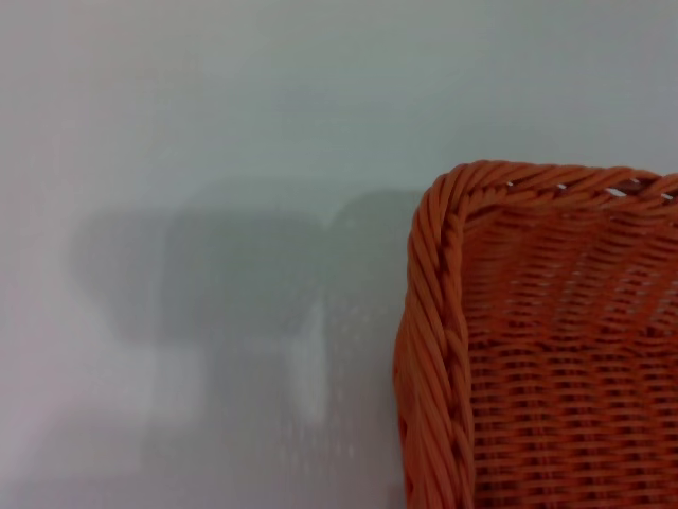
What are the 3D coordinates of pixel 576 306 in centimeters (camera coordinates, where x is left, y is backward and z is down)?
(-10.0, -26.5, 2.0)

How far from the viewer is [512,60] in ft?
1.134

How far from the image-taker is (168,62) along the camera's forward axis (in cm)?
29.5

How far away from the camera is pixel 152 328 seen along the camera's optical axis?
253mm

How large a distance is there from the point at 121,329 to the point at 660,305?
21.7 cm

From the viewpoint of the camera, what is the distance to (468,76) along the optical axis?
13.22 inches

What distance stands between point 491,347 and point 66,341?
0.540 feet

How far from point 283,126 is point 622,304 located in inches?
6.56

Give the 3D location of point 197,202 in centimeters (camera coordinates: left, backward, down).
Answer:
(5.7, -27.6, -2.4)

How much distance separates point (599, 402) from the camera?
0.263 metres

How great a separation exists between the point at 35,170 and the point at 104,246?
0.041m

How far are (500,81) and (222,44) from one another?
0.144 meters

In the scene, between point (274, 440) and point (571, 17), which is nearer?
point (274, 440)

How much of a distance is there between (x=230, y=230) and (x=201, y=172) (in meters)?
0.029

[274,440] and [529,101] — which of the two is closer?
[274,440]

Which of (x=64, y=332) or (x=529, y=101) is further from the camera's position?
(x=529, y=101)

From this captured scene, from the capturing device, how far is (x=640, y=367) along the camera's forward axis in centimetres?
27.5

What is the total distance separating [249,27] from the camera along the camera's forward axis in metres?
0.315

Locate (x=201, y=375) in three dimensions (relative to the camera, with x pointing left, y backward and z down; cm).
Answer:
(5.1, -25.2, 4.6)

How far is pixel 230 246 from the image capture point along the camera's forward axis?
0.274 metres

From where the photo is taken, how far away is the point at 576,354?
26.9 cm
